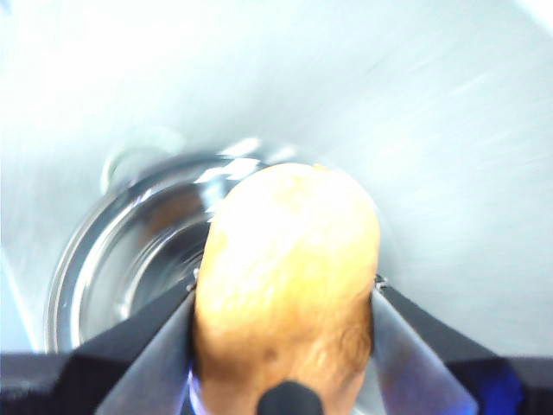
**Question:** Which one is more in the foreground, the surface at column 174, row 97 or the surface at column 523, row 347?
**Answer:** surface at column 523, row 347

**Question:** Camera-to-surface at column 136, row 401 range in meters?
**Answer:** 0.091

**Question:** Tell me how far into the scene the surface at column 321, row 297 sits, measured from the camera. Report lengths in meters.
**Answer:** 0.105

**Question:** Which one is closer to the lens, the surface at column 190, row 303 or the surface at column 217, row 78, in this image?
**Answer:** surface at column 190, row 303

